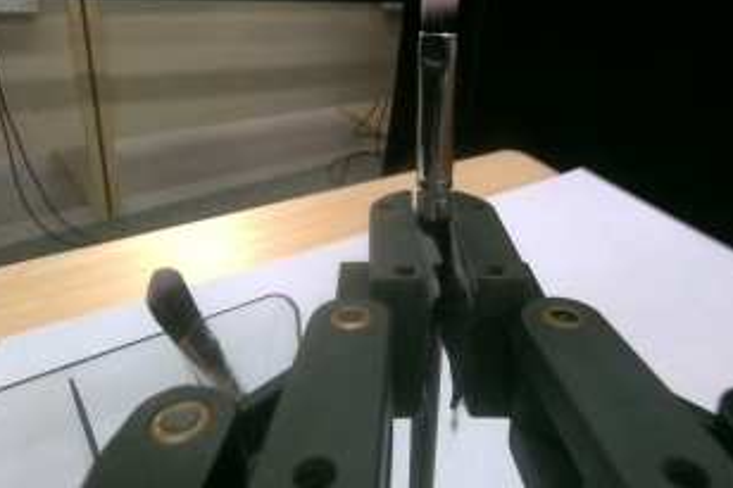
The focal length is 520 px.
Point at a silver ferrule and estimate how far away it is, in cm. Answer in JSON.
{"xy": [436, 46], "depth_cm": 8.8}
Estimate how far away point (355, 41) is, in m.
1.728
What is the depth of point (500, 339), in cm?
7.8
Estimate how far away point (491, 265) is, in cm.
8.0
